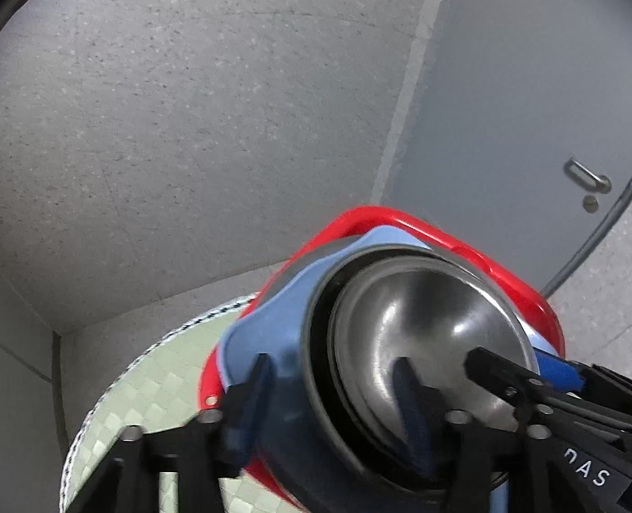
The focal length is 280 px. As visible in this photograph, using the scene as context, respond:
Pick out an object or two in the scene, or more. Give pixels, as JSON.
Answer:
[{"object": "red plastic tub", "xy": [421, 227]}, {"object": "pale blue plastic plate", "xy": [267, 327]}, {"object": "green checked cloth", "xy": [149, 409]}]

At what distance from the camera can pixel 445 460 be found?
0.049 m

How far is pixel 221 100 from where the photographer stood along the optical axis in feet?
1.946

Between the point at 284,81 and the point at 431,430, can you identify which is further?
the point at 284,81

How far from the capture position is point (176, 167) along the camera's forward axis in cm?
68.2

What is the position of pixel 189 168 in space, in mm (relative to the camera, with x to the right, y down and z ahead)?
(-348, -248, 703)

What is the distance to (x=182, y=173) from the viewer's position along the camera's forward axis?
2.306 feet

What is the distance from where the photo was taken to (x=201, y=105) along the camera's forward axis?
58.2 cm

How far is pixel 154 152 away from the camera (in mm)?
620

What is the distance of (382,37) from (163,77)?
55.4 centimetres

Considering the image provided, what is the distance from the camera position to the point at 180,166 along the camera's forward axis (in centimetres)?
68.7

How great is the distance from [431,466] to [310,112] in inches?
31.67

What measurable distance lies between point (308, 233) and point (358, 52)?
2.242 ft

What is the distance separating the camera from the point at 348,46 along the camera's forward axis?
57.8 cm

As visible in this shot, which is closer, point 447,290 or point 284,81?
point 447,290

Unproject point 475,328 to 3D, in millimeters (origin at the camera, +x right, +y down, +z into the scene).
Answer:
(98, 43, 151)

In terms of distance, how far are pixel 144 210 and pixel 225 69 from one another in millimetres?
467

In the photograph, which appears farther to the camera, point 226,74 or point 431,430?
point 226,74
